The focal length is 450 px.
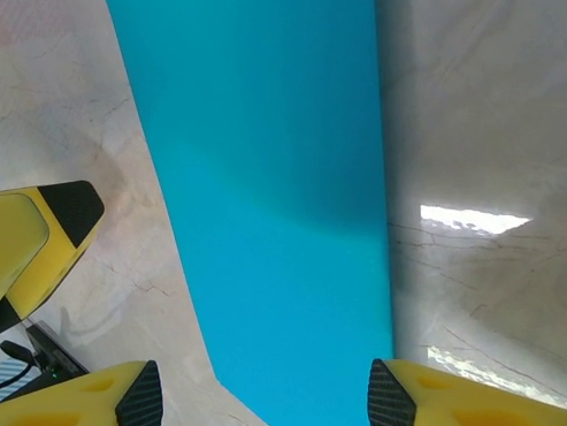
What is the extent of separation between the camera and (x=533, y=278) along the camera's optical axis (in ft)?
0.285

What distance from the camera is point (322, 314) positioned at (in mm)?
131

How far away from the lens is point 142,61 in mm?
139

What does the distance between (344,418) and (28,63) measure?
0.197m

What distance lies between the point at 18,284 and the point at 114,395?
0.131 m

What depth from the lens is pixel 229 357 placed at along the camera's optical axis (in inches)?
7.27

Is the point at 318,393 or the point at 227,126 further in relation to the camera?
the point at 318,393

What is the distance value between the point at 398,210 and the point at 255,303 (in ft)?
0.230

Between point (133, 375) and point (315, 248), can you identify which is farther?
point (315, 248)

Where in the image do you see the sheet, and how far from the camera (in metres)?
[262,142], 0.117 metres

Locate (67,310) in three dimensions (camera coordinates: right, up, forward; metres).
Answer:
(-0.171, -0.077, 0.346)

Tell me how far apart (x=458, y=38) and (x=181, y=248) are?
0.126m

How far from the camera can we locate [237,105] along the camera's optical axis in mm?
118

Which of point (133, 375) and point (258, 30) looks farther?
point (258, 30)

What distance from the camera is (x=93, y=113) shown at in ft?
0.575

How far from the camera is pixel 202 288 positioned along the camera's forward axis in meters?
0.175

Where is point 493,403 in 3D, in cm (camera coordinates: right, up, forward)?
(3.3, -3.0, 7.2)

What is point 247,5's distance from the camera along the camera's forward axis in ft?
0.335
